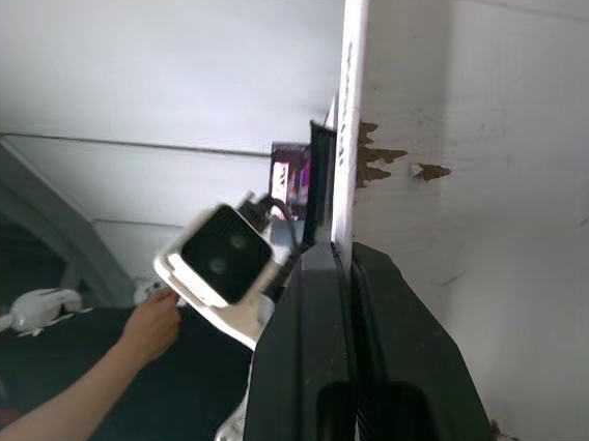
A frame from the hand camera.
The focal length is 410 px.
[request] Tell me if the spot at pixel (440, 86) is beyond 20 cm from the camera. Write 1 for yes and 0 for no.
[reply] 0
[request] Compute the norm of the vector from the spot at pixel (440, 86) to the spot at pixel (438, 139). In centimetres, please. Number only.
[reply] 1.8
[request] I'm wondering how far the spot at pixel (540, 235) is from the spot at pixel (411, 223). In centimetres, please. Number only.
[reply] 4.8
